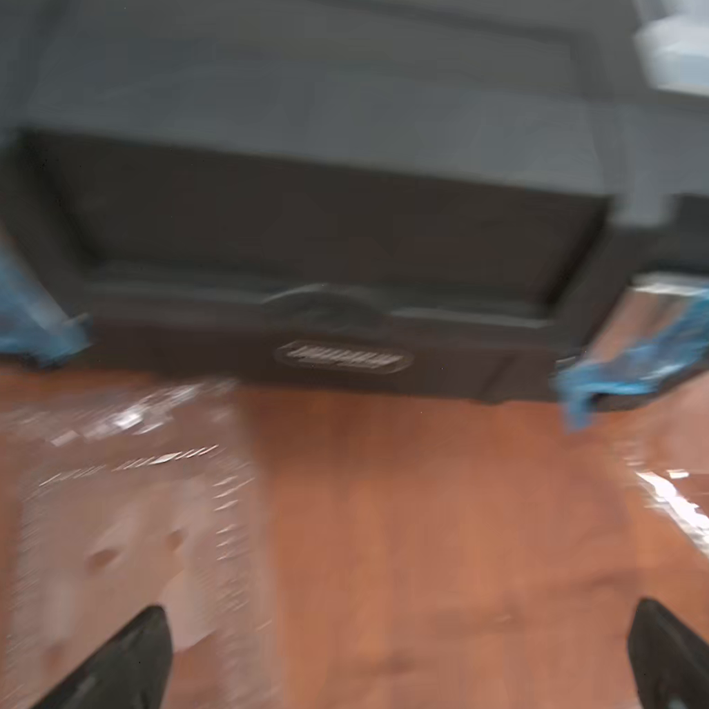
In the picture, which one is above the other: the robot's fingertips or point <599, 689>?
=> The robot's fingertips.
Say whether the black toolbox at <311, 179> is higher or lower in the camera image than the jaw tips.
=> Higher.
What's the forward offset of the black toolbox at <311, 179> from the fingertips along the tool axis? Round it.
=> 7 cm.
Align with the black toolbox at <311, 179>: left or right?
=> Left.
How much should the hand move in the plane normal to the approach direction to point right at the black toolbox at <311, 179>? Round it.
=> 3 cm to the left and 7 cm up.
